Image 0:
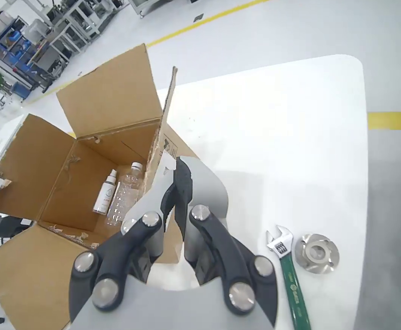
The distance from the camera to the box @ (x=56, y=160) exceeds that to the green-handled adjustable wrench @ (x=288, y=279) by 5.2 in.
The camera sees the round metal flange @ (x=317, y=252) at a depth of 10.3 in.
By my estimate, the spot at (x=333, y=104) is 14.4 in from the camera.
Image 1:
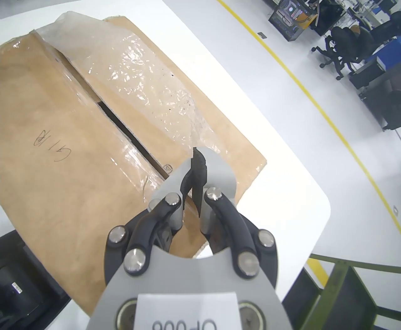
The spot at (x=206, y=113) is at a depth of 7.9 in.
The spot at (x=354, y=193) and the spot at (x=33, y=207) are 93.0 in apart.
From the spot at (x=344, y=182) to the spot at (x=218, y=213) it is 84.7 in.
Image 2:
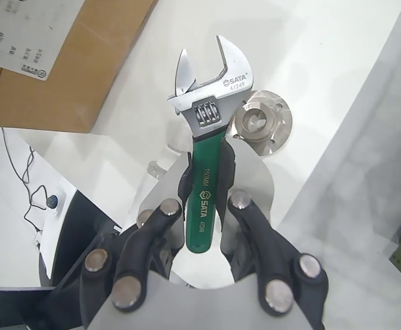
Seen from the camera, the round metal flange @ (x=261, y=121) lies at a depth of 6.1 in.
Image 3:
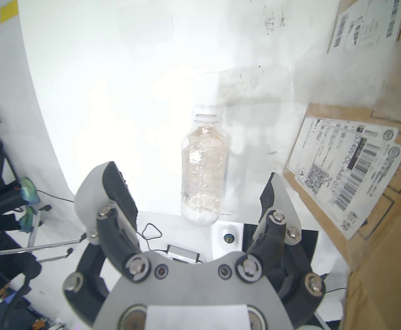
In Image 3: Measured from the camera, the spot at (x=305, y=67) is 6.9 in away.
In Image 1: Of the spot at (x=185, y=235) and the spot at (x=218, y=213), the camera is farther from the spot at (x=185, y=235).
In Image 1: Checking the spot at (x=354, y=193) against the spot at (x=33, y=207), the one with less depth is the spot at (x=33, y=207).
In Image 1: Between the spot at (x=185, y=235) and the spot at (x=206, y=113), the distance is 5.9 in.
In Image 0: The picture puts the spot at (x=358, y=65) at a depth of 14.9 in.
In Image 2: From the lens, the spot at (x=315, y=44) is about 5.9 in away.
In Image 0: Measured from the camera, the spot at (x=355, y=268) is 9.7 in away.
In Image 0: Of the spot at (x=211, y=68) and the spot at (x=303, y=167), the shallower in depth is the spot at (x=303, y=167).
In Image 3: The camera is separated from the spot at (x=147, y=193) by 12.0 in.
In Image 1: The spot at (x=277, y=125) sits 55.2 in from the camera.
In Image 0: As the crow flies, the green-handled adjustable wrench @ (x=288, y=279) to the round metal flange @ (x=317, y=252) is 2.3 in.
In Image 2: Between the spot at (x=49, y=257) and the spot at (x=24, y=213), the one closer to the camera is the spot at (x=49, y=257).
